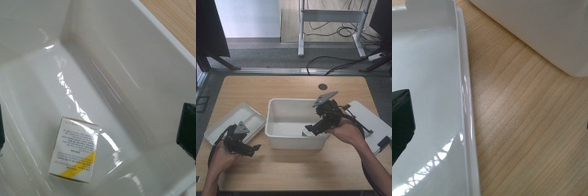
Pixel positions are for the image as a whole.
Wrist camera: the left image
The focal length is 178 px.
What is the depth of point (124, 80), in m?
0.26
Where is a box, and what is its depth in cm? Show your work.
Location: (74, 148)
Edge pixels: (68, 179), (83, 121)
Apparent size = √((83 − 68)² + (179 − 121)²) = 60 px
True size ≈ 6.2 cm
Distance from the camera = focal length × true size ÷ apparent size = 178 × 6.2 ÷ 60 = 18.4 cm
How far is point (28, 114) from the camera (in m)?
0.25
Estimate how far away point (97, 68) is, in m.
0.29
